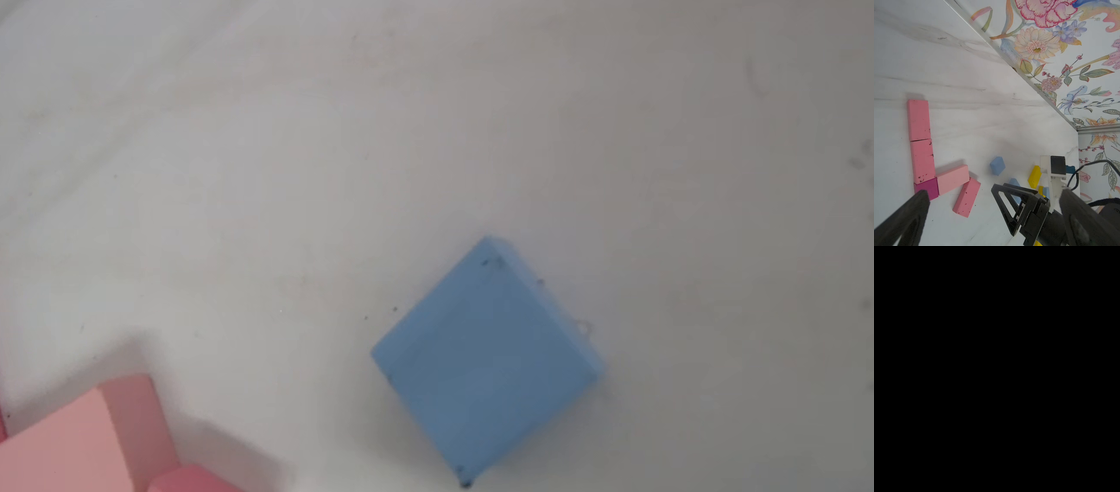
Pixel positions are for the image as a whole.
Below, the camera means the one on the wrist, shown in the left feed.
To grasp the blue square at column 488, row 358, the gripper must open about 0.03m.
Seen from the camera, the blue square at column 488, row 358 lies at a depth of 0.10m.
